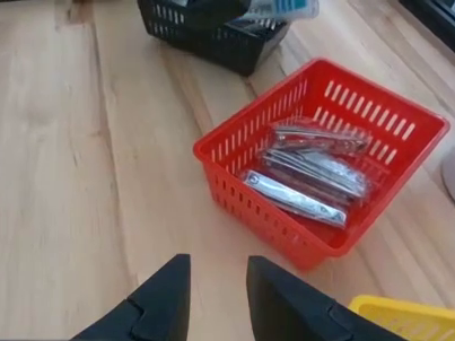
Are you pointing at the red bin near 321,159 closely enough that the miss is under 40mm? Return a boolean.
False
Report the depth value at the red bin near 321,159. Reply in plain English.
The red bin near 321,159 sits about 289mm away.
